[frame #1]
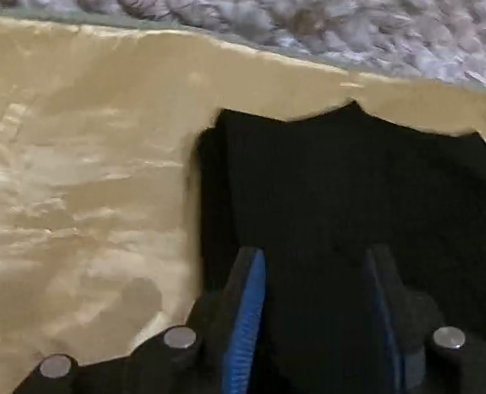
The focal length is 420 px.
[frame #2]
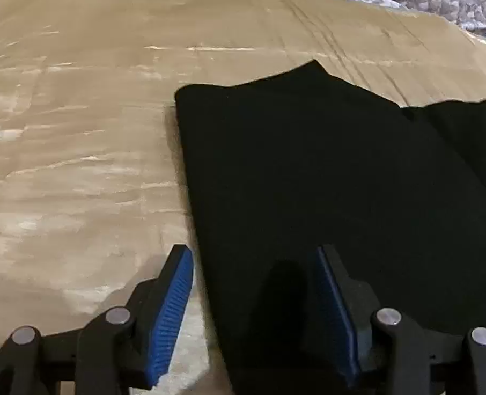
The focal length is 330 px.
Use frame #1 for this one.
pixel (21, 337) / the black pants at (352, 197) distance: 0.183 meters.
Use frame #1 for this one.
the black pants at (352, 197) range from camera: 0.218 meters.
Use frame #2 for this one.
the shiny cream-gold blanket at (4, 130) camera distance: 0.160 meters.
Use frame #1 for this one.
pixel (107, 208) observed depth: 0.224 meters.
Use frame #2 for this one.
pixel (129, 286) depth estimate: 0.128 meters.
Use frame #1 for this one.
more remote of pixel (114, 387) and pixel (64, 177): Pixel (64, 177).
